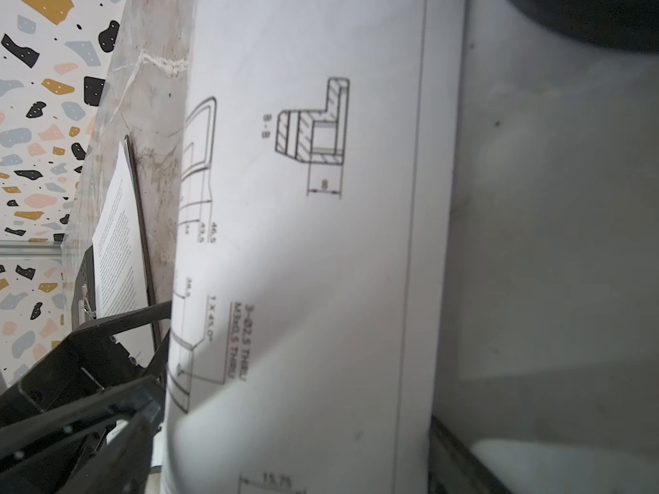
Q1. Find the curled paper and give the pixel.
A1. (x=303, y=311)

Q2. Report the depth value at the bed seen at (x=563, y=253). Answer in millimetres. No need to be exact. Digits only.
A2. not visible

